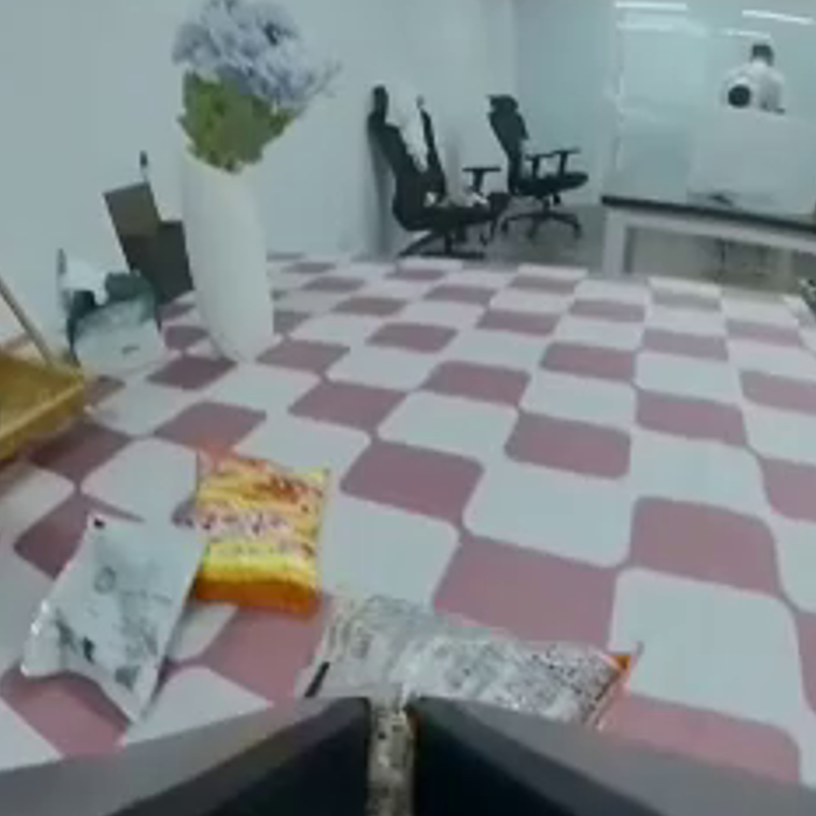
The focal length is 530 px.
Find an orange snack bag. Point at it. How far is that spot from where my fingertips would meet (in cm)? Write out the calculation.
Where the fingertips would meet: at (368, 672), depth ~ 10.7 cm
Orange snack bag: at (253, 509), depth ~ 28.0 cm
Ahead = object depth - fingertip depth = 28.0 - 10.7 = 17.3 cm
Right of the fingertips ~ -7.3 cm
Down from the fingertips ~ -0.7 cm
Straight-line distance = sqrt(ahead**2 + right**2 + down**2) = sqrt(17.3**2 + (-7.3)**2 + (-0.7)**2) = 18.8 cm
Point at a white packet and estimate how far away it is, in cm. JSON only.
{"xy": [106, 621], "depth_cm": 22.9}
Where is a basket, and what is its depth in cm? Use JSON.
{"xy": [36, 390], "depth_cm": 41.5}
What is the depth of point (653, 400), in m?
0.395
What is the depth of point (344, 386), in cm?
44.8
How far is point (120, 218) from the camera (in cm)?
67.1
